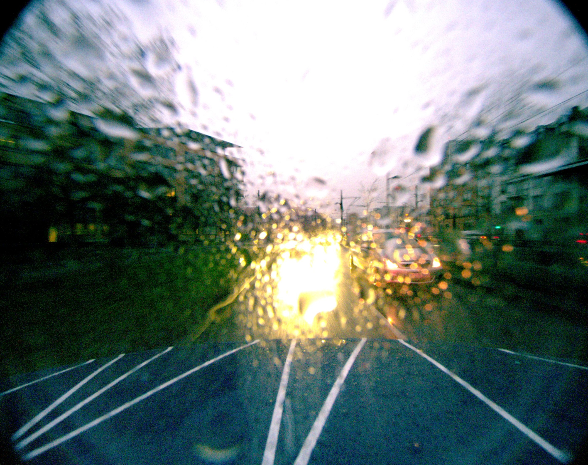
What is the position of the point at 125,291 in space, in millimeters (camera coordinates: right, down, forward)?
(-4655, 1555, 5660)

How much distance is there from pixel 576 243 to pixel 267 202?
42813 mm

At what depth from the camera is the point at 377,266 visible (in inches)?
242

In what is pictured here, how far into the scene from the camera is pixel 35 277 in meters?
7.26

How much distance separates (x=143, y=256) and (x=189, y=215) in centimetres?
2269

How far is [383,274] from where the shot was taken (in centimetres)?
606

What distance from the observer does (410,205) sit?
2930cm

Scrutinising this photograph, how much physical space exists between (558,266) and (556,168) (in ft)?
140

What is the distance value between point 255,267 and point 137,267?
511cm

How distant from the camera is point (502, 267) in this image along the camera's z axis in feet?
17.3

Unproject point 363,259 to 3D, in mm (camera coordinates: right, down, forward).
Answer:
(2148, 786, 6539)

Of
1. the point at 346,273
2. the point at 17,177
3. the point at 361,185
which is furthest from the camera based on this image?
the point at 17,177

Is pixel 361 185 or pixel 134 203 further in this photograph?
pixel 134 203

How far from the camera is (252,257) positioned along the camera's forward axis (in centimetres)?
1252

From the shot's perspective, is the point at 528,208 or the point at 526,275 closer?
the point at 526,275

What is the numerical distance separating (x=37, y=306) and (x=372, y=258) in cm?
807

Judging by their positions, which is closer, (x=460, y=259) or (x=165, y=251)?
(x=460, y=259)

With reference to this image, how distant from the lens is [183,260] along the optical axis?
11.5m

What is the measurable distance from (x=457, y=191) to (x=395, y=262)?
56324 mm

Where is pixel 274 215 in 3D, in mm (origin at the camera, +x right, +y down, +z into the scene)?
(-4262, -3985, 42062)

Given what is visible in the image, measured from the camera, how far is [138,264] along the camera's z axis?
10.3 meters

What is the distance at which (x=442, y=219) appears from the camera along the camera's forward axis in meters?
53.8

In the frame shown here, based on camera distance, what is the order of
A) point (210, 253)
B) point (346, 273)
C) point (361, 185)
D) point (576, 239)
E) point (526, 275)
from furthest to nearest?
point (361, 185), point (210, 253), point (346, 273), point (526, 275), point (576, 239)
